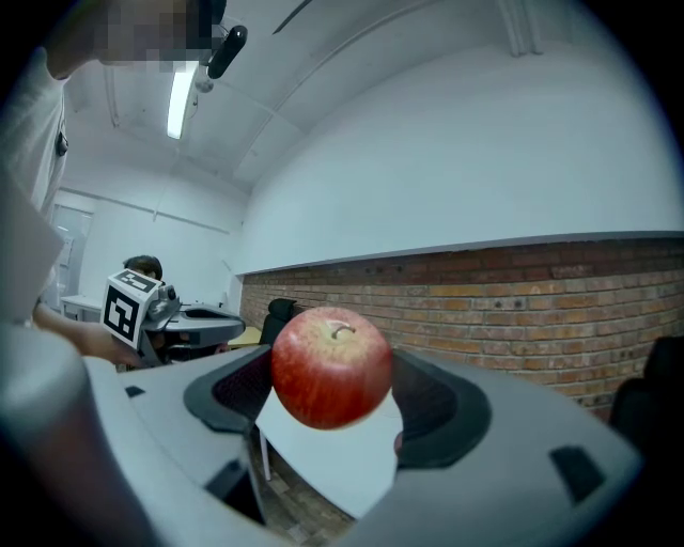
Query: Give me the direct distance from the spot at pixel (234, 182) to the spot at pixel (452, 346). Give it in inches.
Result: Approx. 133.7 inches
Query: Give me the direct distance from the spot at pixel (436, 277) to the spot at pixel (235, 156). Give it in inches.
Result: Approx. 109.6 inches
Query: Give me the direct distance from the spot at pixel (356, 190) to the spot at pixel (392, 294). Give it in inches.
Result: Approx. 25.1 inches
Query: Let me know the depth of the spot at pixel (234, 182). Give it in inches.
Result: Approx. 89.4 inches
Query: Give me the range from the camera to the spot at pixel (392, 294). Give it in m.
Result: Approx. 0.813 meters
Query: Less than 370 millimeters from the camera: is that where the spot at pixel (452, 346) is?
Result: No
